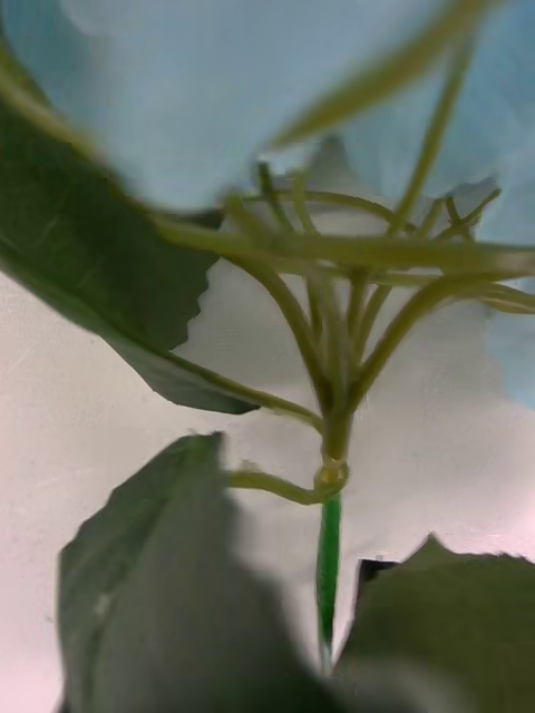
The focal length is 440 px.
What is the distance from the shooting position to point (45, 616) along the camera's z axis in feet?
0.355
